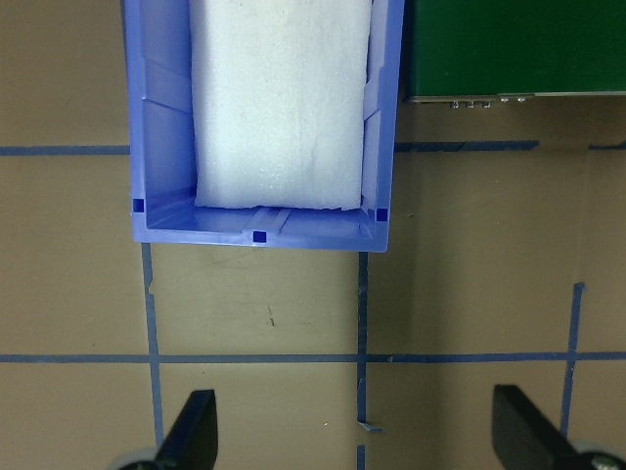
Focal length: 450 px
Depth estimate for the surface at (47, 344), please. approx. 0.526 meters
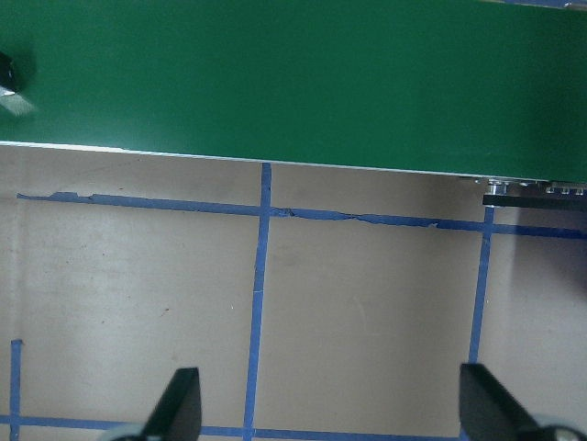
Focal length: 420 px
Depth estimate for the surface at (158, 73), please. approx. 0.350 meters
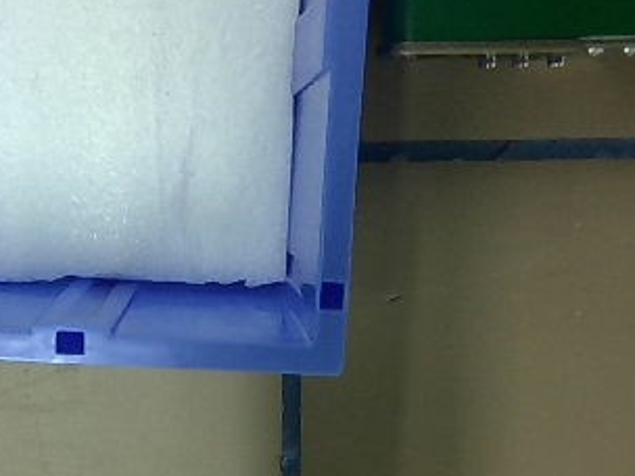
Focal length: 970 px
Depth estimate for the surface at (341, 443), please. approx. 0.504 meters
